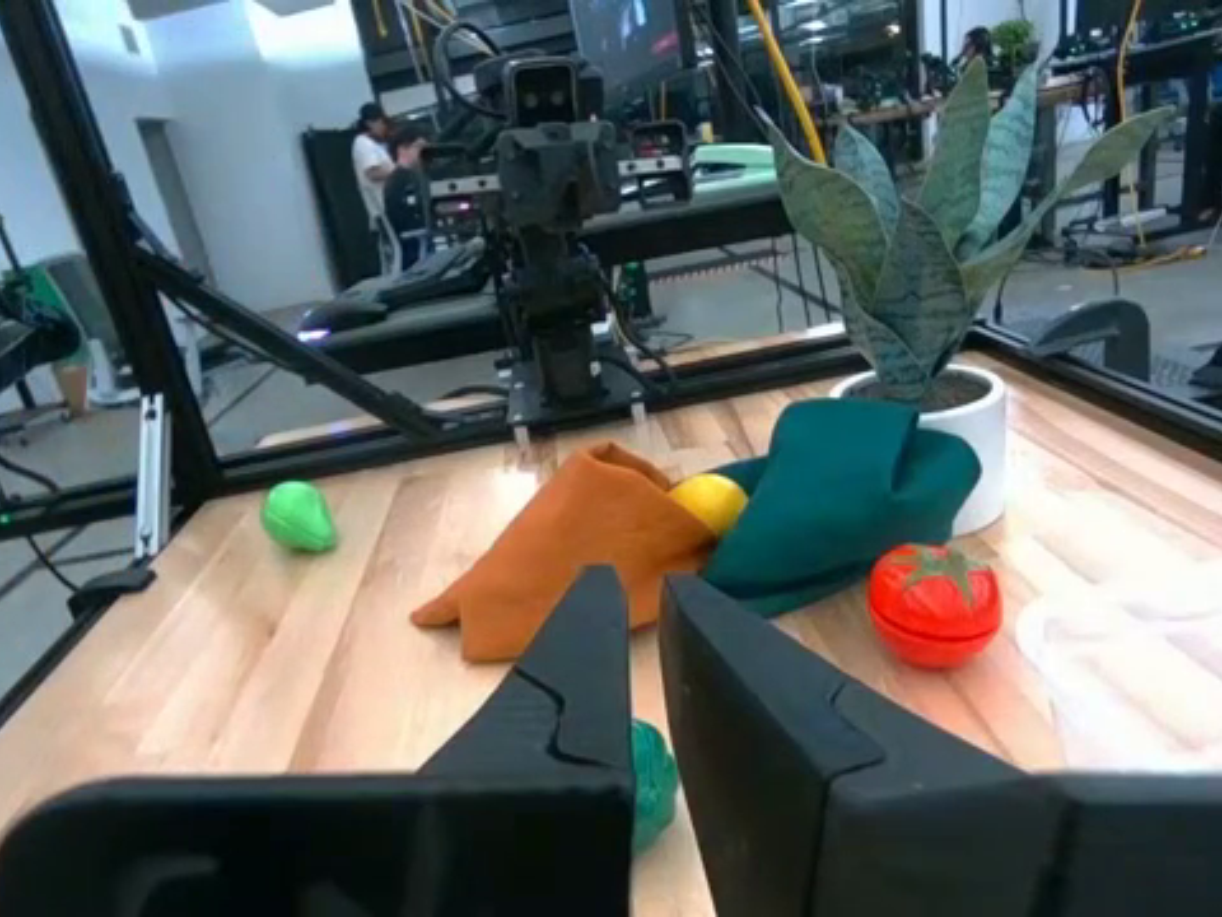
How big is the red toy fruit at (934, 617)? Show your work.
True size ≈ 5.0 cm
Endpoints: (934, 548), (934, 666)
Size in pixels = 666 - 548 = 118 px
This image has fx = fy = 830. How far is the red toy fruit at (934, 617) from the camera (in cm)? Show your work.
Distance from the camera = focal length · true size / size in pixels = 830 · 5.0 / 118 = 35.2 cm
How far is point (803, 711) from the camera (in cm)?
6.9
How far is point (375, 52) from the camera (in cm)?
415.8
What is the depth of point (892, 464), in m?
0.396
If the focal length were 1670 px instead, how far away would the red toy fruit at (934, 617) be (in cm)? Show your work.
Distance from the camera = focal length · true size / size in pixels = 1670 · 5.0 / 118 = 70.8 cm
